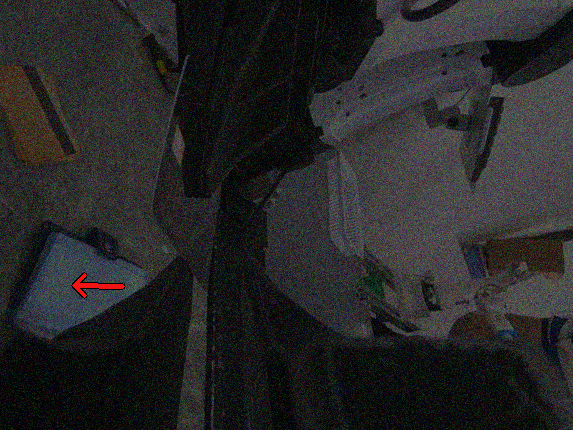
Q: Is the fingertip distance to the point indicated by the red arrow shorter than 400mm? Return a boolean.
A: True
